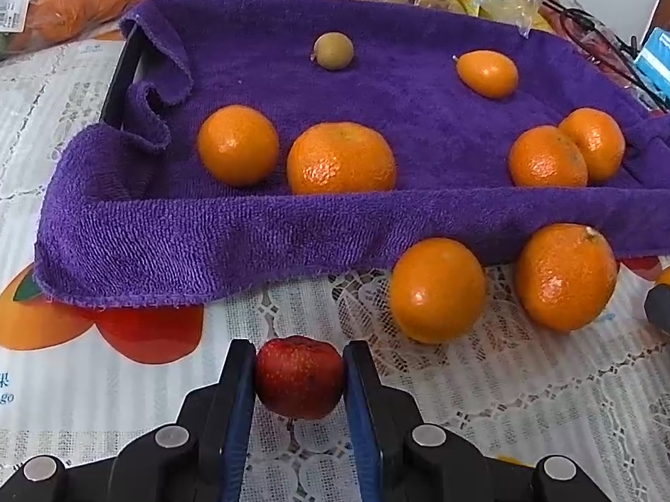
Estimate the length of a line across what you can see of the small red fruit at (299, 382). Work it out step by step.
Physical size ≈ 2.2 cm
Opposite edges: (299, 335), (299, 419)
Size in pixels = 419 - 335 = 84 px
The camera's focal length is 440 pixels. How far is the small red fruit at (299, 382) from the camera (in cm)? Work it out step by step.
Distance from the camera = focal length × physical size / size in pixels = 440 × 2.2 / 84 = 11.5 cm
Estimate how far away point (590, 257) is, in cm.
13.2
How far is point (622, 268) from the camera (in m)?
0.181
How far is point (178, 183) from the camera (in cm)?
17.7
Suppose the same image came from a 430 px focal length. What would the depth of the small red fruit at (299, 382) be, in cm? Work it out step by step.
Distance from the camera = focal length × physical size / size in pixels = 430 × 2.2 / 84 = 11.3 cm
